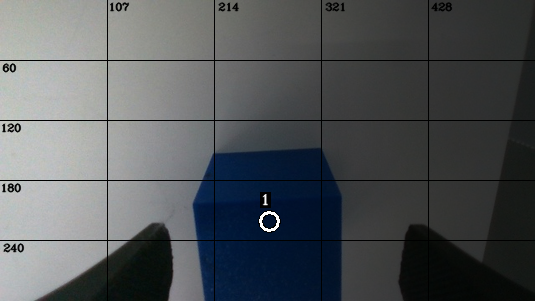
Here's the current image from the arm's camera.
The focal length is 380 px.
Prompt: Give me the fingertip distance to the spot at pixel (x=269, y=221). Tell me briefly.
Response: Roughly 2 cm.

